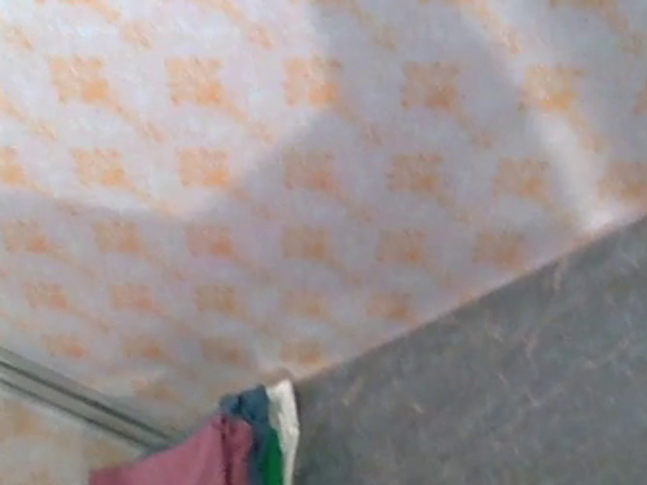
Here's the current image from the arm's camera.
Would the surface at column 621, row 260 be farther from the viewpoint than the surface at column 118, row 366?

no

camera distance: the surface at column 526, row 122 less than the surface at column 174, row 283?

yes

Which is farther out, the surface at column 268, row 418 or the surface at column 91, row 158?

the surface at column 268, row 418

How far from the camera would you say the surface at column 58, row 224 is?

77 centimetres

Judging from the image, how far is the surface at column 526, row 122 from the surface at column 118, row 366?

60 centimetres

